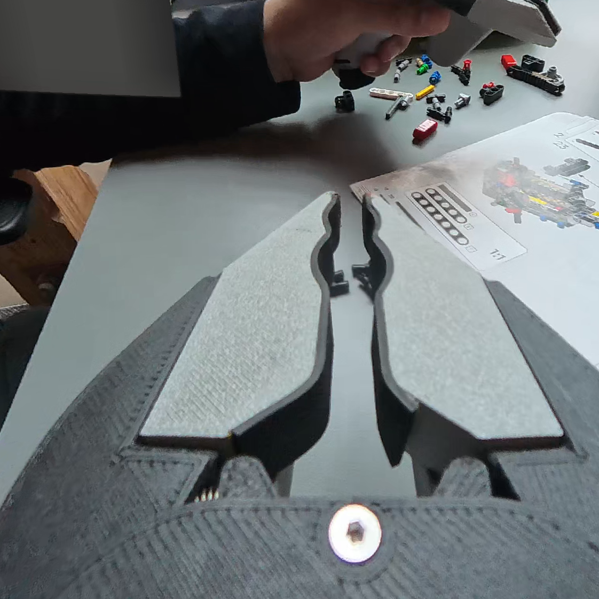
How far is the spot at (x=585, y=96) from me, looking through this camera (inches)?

12.2 inches

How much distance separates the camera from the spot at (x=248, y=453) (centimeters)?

7.0 centimeters

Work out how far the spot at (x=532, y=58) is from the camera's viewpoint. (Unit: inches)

13.6 inches

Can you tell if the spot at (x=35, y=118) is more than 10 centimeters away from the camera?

yes

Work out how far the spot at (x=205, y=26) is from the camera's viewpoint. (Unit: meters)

0.286 meters

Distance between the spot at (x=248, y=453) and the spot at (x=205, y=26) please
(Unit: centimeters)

31.0 centimeters

